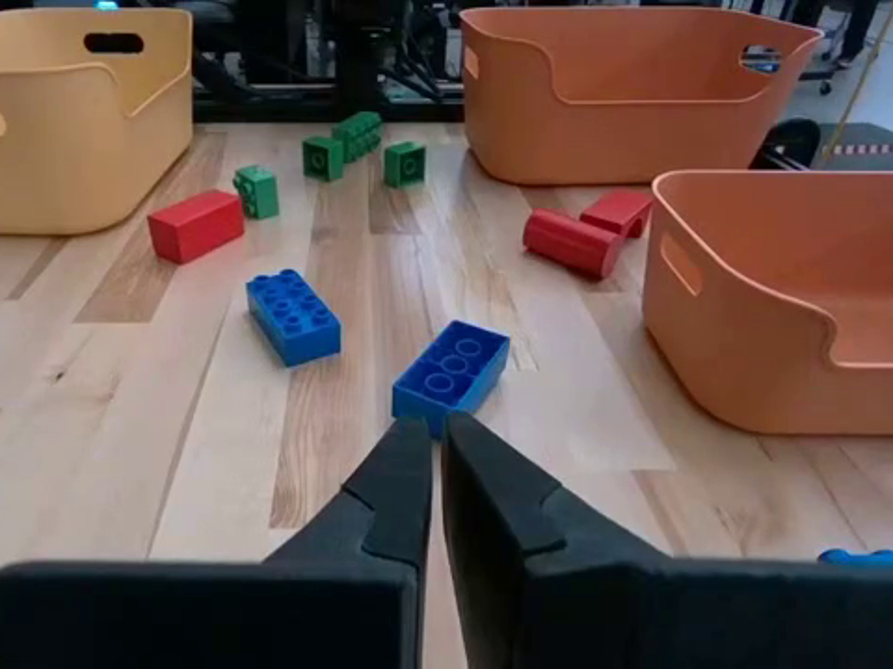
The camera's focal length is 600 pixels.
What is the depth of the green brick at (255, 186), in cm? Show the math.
Real span ≈ 4.3 cm
Endpoints: (247, 166), (269, 217)
Span in the image = √((269 − 247)² + (217 − 166)²) = 56 px
Depth = focal length × real span ÷ span in the image = 600 × 4.3 ÷ 56 = 46.1 cm
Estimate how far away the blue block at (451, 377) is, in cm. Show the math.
Real span ≈ 3.7 cm
Endpoints: (424, 353), (481, 404)
Span in the image = √((481 − 424)² + (404 − 353)²) = 76 px
Depth = focal length × real span ÷ span in the image = 600 × 3.7 ÷ 76 = 29.2 cm
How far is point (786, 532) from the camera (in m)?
0.24
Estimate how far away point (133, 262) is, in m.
0.41
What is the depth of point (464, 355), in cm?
29.5
